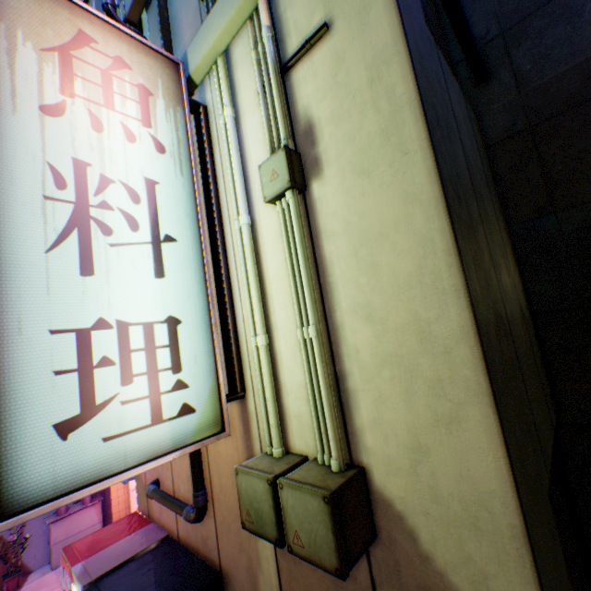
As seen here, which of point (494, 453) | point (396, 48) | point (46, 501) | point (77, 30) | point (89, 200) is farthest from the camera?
point (77, 30)

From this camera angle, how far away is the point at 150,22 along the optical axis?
137 inches

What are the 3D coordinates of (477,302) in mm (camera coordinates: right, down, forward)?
(989, 38, 1603)

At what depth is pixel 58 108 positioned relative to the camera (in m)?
1.97

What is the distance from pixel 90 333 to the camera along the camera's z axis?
1831 mm

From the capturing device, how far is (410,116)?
1.65 metres

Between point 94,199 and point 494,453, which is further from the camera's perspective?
point 94,199

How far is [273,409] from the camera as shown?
90.4 inches

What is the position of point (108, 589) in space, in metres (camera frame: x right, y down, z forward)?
(-1.84, 2.89, 2.90)

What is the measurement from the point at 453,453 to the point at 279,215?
1.92 metres

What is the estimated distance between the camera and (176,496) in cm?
362

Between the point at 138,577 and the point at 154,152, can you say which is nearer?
the point at 154,152

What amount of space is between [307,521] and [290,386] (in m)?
0.85

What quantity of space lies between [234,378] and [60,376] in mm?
1365

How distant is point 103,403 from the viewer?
5.93 feet

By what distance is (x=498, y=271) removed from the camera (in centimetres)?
234

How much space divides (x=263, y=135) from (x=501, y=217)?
280 cm

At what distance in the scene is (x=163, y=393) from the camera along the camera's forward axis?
207cm

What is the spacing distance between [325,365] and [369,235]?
881 mm

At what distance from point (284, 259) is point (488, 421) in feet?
5.32

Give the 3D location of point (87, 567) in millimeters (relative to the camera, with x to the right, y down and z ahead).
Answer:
(-2314, 3022, 3283)

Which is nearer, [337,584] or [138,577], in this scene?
[337,584]

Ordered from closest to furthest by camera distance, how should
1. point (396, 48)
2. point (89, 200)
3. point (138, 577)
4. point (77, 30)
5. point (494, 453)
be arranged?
point (494, 453), point (396, 48), point (89, 200), point (77, 30), point (138, 577)
